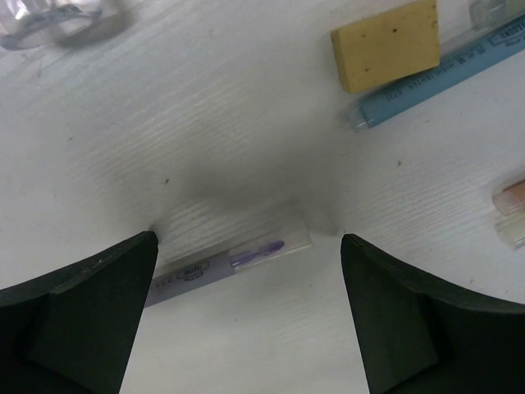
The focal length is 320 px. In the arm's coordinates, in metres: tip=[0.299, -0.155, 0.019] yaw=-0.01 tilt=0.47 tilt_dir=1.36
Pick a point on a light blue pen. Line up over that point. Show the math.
Light blue pen: at (502, 43)
Spot straight below the gripper: (247, 236)
Offset right in the picture ~ 0.090 m
Offset up in the picture ~ 0.082 m
Picture right, in the arm's axes = (cos(yaw), sin(yaw)) = (cos(-0.01), sin(-0.01)) = (1.000, -0.010)
Picture up, in the arm's axes = (-sin(yaw), cos(yaw)) = (0.010, 1.000)
Move = offset right * picture right + offset up * picture up = 0.090 * (1.000, -0.010) + 0.082 * (0.010, 1.000) = (0.091, 0.081) m
Target = tip + move = (0.299, -0.155) + (0.091, 0.081) = (0.390, -0.074) m
Distance to move = sqrt(0.091**2 + 0.081**2) = 0.122 m
Lined up before the move (within 0.02 m)? 0.122 >= 0.02, so no
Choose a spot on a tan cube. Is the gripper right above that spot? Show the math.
Tan cube: at (383, 48)
Spot straight below the gripper: (247, 236)
Offset right in the picture ~ 0.046 m
Offset up in the picture ~ 0.079 m
Picture right, in the arm's axes = (cos(yaw), sin(yaw)) = (cos(-0.01), sin(-0.01)) = (1.000, -0.010)
Picture up, in the arm's axes = (-sin(yaw), cos(yaw)) = (0.010, 1.000)
Move = offset right * picture right + offset up * picture up = 0.046 * (1.000, -0.010) + 0.079 * (0.010, 1.000) = (0.047, 0.079) m
Target = tip + move = (0.299, -0.155) + (0.047, 0.079) = (0.346, -0.076) m
Distance to move = sqrt(0.047**2 + 0.079**2) = 0.092 m
Lined up (within 0.02 m)? 0.092 >= 0.02, so no
